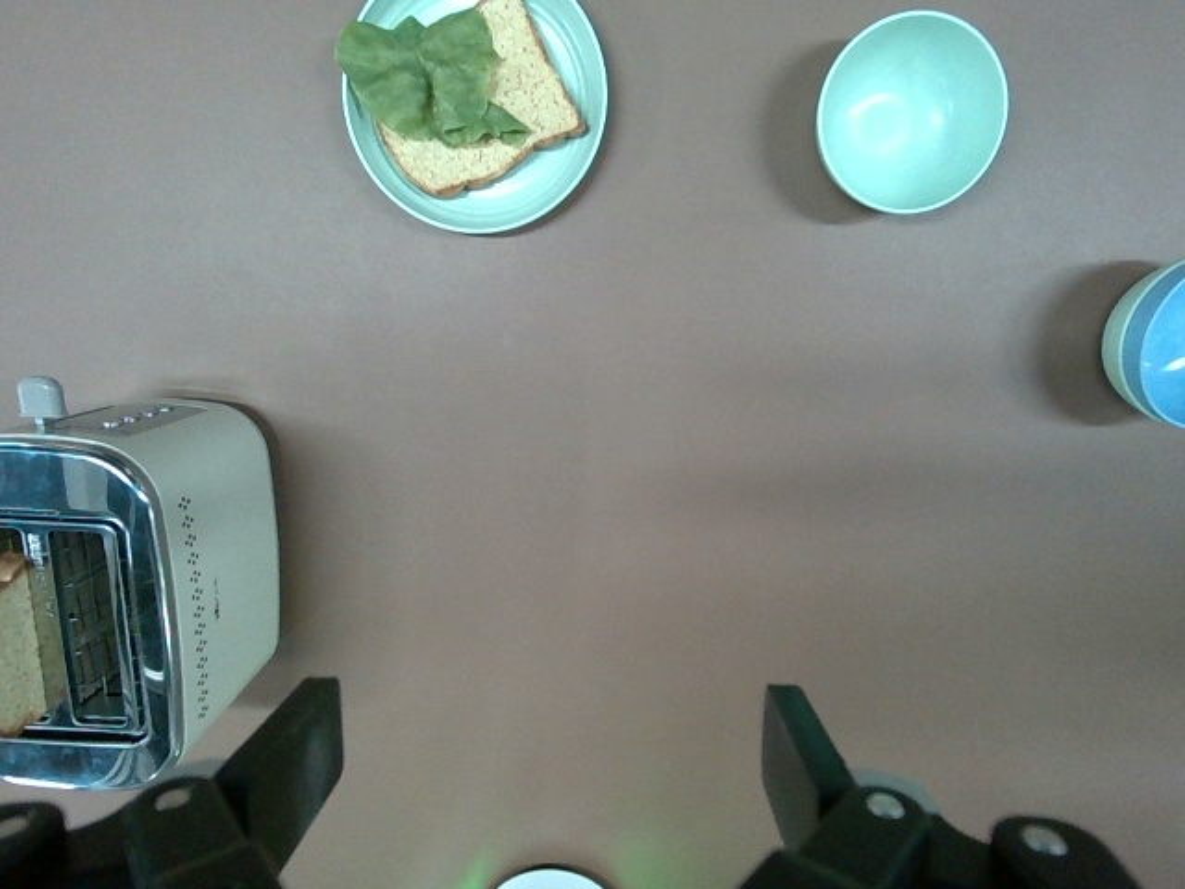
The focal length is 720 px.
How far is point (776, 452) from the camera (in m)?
0.62
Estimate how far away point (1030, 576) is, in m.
0.64
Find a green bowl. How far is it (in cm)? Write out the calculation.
Location: (1121, 350)
Opposite edges: (1143, 278), (1143, 413)
Size in pixels = 413 - 278 = 135 px
True size ~ 10.4 cm
Depth = focal length * true size / size in pixels = 720 * 10.4 / 135 = 55.5 cm
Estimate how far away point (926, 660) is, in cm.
66.0
